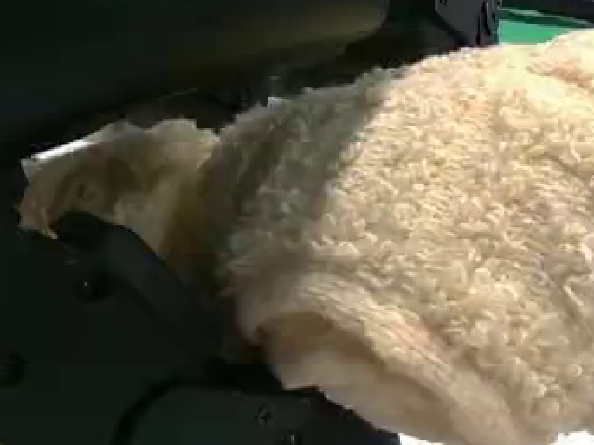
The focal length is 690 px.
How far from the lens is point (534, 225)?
8.6 centimetres

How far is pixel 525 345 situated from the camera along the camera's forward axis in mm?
86

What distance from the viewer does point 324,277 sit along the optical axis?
0.288 feet

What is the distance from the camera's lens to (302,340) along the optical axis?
0.302 feet

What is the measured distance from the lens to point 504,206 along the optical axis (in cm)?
8.7

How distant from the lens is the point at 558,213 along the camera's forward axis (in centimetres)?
8.7
